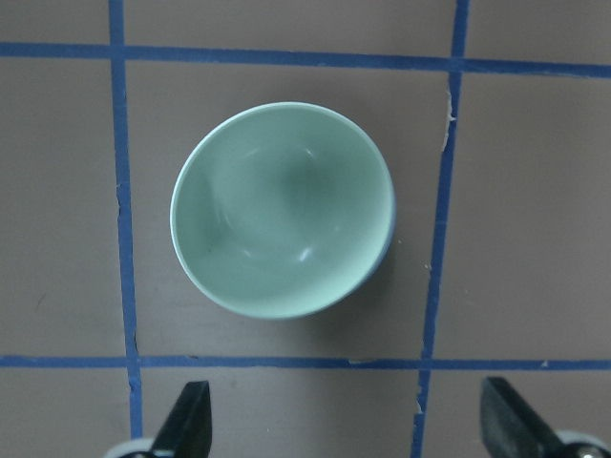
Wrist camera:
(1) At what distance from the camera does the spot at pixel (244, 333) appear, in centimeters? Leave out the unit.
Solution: 36.0
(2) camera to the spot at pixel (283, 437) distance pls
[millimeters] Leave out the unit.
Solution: 380
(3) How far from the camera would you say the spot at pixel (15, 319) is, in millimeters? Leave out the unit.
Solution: 350
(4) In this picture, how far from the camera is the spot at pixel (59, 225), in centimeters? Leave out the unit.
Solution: 33.7
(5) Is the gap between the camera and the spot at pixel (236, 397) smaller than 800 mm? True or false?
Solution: True.
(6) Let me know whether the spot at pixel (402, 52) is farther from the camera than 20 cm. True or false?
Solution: True.
